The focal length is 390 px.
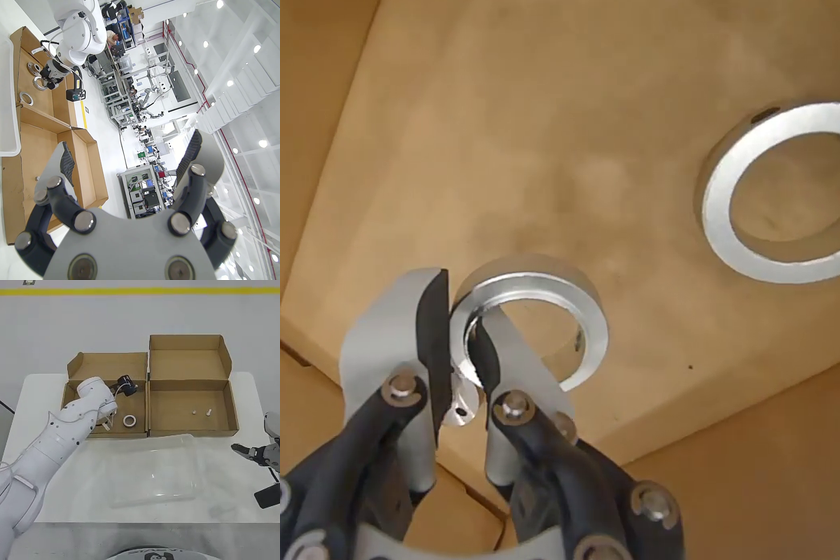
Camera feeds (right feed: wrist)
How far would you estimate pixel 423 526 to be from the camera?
208 mm

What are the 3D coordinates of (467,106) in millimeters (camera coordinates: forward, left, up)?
(133, 31, 61)

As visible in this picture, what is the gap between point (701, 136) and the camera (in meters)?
0.127

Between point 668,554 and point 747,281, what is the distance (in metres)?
0.098

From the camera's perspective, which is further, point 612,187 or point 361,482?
point 612,187

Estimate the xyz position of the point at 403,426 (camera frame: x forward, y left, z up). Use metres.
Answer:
(0.071, 0.031, -0.030)

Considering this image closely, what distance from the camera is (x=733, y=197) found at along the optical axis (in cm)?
13.3

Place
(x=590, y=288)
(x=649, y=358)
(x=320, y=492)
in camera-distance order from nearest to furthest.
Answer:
1. (x=320, y=492)
2. (x=590, y=288)
3. (x=649, y=358)

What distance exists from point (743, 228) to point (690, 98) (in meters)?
0.043

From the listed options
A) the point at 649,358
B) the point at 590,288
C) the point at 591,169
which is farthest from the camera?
the point at 649,358

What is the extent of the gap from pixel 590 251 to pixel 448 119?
0.230 feet

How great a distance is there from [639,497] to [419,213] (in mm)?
129

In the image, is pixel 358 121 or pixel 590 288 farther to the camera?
pixel 358 121

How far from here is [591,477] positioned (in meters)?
0.072

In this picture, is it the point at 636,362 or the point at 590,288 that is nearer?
the point at 590,288

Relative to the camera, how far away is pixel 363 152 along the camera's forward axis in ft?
0.482

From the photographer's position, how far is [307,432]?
0.640 feet

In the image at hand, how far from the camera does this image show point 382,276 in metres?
0.174

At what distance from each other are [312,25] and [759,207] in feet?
0.485

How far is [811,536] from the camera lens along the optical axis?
0.390 ft

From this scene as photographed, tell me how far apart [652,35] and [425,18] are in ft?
0.231

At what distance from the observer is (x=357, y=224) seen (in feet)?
0.535

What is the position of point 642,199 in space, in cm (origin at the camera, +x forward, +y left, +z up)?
(13.8, -2.6, 2.6)
